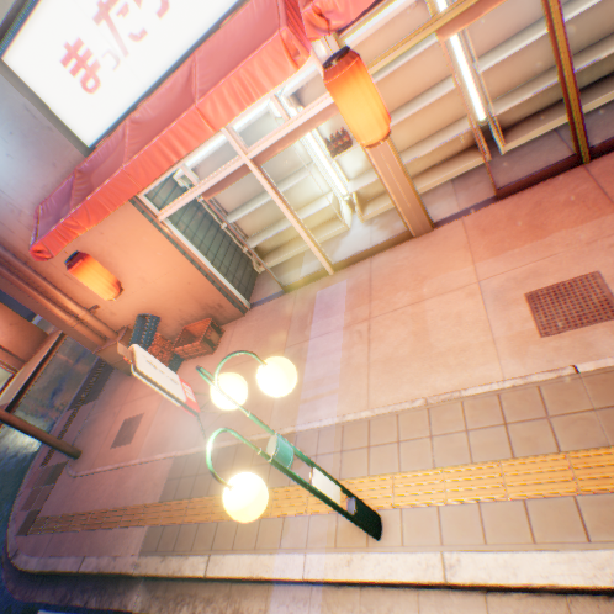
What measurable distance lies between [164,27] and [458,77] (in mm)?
4294

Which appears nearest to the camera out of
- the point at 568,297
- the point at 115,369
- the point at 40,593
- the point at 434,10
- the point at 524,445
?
the point at 524,445

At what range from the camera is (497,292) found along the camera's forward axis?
15.7 feet

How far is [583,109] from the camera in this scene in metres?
6.08

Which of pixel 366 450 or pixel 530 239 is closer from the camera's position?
pixel 366 450

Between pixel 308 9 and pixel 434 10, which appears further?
pixel 434 10

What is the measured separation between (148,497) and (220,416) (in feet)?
5.44

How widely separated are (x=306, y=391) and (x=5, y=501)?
9.07m

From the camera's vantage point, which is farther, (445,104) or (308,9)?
(445,104)

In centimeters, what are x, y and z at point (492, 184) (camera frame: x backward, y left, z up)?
(-577, -257, 169)

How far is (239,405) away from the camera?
8.60ft

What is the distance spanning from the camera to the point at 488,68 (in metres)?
6.29

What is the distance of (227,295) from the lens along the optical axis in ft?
25.3

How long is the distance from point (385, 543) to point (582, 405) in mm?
2092

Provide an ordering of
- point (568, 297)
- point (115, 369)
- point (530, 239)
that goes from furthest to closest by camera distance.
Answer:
point (115, 369) → point (530, 239) → point (568, 297)

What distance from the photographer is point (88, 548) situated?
583 centimetres

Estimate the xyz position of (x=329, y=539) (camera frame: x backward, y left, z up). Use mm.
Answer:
(-3839, -218, -2326)

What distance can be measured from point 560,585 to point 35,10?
7882mm

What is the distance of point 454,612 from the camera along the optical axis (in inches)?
122

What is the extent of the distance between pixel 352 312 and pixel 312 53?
11.1 feet

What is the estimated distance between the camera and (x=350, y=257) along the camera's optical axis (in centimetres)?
690

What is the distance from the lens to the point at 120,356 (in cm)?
875

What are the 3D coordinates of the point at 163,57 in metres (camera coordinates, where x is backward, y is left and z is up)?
(-5.11, 1.85, 3.17)
